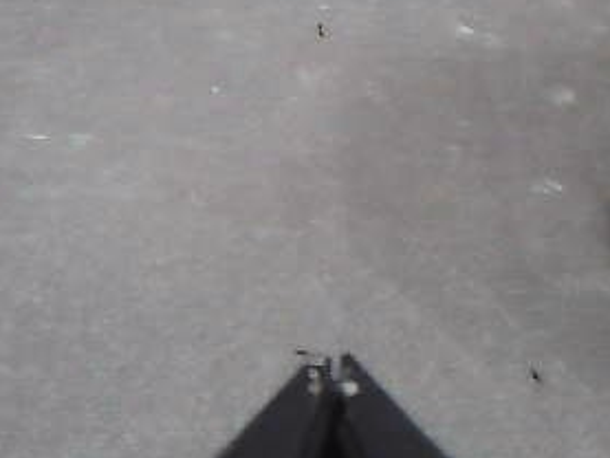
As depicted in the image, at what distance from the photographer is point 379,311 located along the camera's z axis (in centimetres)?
33.2

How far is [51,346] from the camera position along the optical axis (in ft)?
1.023

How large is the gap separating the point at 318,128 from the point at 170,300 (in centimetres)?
12.9

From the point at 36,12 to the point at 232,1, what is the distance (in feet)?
0.337

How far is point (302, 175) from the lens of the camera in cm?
40.0

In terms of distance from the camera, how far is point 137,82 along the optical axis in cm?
45.7

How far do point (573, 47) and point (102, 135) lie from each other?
24.9 centimetres

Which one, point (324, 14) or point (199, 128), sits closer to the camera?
point (199, 128)

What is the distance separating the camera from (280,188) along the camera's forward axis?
0.391 metres

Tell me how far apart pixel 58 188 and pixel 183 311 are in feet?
0.292

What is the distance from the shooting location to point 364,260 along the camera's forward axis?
0.355 m

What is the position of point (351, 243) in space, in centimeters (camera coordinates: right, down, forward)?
(1.7, 0.5, 36.3)

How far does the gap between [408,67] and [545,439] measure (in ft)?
0.791

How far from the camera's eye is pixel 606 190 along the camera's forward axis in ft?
1.311

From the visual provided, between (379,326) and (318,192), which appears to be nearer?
(379,326)

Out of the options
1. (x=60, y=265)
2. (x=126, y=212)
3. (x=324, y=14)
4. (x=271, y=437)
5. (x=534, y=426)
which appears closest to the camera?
(x=271, y=437)

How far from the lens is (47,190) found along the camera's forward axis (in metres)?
0.382

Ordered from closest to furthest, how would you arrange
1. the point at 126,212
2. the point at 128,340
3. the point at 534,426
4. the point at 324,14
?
the point at 534,426 → the point at 128,340 → the point at 126,212 → the point at 324,14

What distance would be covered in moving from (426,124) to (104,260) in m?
0.163

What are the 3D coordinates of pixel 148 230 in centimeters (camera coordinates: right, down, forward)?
(-5.7, 0.0, 36.4)

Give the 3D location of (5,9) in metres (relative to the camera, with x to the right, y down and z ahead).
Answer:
(-0.154, -0.113, 0.515)

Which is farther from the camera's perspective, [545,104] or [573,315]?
[545,104]

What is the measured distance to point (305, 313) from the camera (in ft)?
1.084
